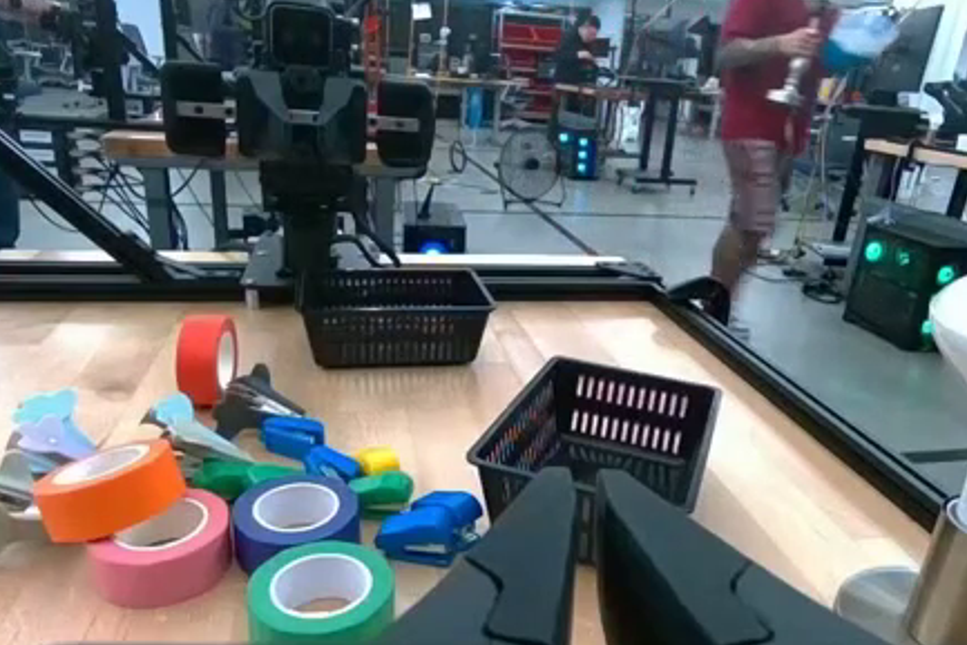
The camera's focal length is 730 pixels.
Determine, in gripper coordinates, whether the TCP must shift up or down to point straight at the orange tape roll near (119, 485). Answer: down
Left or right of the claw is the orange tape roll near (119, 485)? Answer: left
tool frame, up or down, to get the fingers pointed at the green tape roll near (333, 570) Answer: down
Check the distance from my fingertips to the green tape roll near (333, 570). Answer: around 24.2 cm
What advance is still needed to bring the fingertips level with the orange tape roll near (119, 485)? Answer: around 19.1 cm
